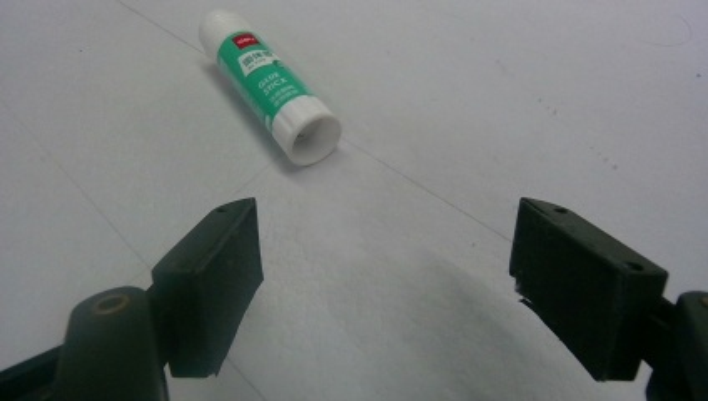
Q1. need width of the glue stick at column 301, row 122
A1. It's about 0.022 meters across.

